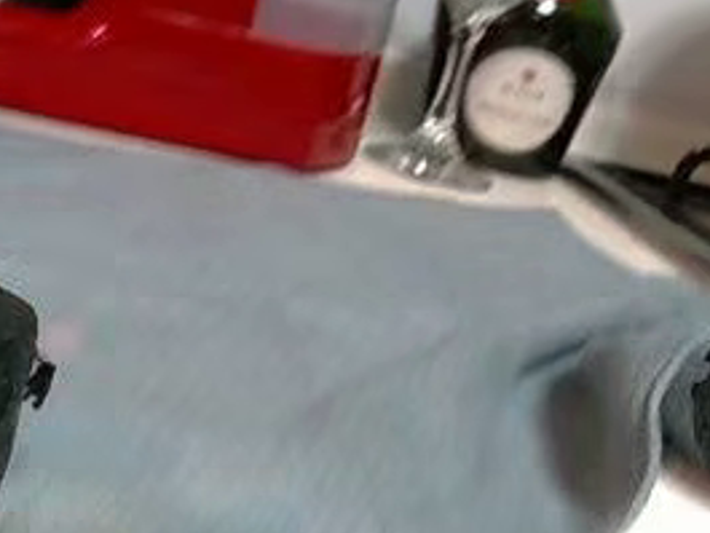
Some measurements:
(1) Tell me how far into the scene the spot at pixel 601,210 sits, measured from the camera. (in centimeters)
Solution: 55.0 centimeters
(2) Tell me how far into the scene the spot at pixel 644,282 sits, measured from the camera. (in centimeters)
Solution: 40.1 centimeters
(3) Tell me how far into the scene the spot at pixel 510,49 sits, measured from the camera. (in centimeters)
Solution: 54.8 centimeters
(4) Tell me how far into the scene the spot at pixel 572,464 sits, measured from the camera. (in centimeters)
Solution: 22.1 centimeters
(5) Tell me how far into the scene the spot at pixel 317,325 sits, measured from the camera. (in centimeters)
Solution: 26.4 centimeters
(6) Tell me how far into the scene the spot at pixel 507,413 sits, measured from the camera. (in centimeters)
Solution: 23.6 centimeters
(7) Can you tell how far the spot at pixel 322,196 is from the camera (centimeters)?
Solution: 40.4 centimeters
